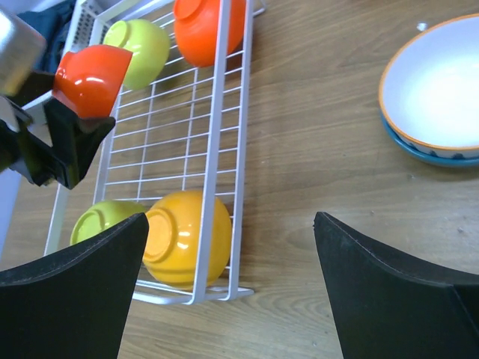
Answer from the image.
Hey, can you tell me whether the yellow-green bowl at pixel (103,215) is closer to the camera or farther from it than the blue bowl at pixel (438,161)?
Answer: Farther.
Direction check: does moving the blue bowl at pixel (438,161) to the yellow-green bowl at pixel (103,215) mean going left or right in the image?
Answer: Left.
hey, in this photo is the blue bowl at pixel (438,161) on the left or right side of the orange bowl at pixel (90,75)?
Answer: Right.
